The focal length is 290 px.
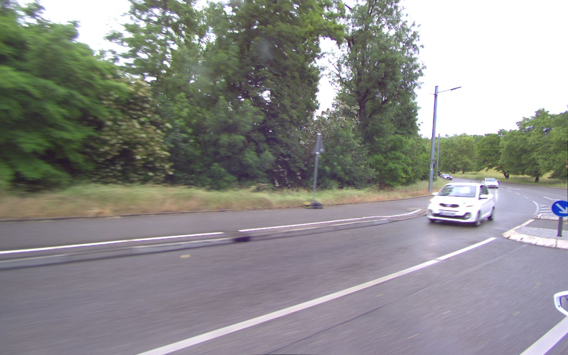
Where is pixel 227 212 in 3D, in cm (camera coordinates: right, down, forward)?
(-185, 99, 923)

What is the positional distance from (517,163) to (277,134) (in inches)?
2515

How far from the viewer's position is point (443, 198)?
1107 centimetres

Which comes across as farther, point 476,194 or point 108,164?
point 108,164

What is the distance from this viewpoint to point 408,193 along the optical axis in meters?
20.7

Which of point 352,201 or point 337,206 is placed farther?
point 352,201

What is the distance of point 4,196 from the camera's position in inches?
277

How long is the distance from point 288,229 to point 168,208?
383cm

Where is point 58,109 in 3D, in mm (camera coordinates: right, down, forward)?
(-7275, -2139, 9306)

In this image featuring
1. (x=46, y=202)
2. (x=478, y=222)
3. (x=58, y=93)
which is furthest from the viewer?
(x=478, y=222)

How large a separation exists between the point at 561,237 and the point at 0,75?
1371cm

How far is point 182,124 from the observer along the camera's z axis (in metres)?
13.7

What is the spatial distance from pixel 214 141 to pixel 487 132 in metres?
74.3

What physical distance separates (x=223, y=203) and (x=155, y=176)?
4.45 meters

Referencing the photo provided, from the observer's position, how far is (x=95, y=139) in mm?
10928

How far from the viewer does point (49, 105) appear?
8.11 meters

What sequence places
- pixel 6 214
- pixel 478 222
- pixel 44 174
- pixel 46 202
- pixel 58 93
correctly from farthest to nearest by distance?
pixel 478 222
pixel 44 174
pixel 58 93
pixel 46 202
pixel 6 214

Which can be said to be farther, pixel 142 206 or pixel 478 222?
pixel 478 222

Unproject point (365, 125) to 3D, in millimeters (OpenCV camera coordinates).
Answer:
(7841, -5143, 28641)

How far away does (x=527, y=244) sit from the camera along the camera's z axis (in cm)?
726

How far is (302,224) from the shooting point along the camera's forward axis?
8.26m

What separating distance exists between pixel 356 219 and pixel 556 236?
4984 millimetres

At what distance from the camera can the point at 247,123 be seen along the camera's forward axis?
1363cm
